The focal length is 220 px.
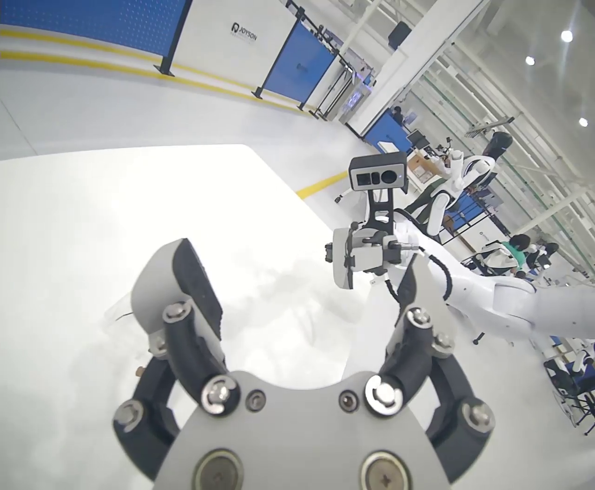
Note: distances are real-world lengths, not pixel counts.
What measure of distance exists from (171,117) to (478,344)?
3965mm

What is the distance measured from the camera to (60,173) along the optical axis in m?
0.31

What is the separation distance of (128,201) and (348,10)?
587.6cm

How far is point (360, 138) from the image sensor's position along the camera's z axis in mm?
5337

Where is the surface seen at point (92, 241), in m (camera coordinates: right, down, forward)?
(-0.285, -0.005, 0.288)

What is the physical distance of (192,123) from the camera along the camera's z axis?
1906 millimetres

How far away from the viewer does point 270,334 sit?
371mm

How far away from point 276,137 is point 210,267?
110.93 inches

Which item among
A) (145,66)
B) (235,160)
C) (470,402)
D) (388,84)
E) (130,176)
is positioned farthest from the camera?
(388,84)

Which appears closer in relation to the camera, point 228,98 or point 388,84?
point 228,98

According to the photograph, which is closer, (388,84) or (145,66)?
(145,66)

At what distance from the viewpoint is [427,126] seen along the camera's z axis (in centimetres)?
489.8

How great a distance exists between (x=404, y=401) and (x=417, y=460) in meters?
0.01

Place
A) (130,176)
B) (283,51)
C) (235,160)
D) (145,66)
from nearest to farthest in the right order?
(130,176) < (235,160) < (145,66) < (283,51)

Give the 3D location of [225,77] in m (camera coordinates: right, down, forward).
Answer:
(-0.931, -2.037, 2.596)

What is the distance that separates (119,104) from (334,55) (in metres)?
3.56

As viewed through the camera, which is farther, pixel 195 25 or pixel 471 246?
pixel 471 246

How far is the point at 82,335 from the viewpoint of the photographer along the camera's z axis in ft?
0.75

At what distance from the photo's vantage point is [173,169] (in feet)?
1.49

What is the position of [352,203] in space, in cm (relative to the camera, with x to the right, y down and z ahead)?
(66.8, -55.7, 295.2)

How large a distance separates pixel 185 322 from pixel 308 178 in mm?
2702

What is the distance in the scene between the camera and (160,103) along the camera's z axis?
5.867 ft

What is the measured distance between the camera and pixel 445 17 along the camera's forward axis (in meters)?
3.25
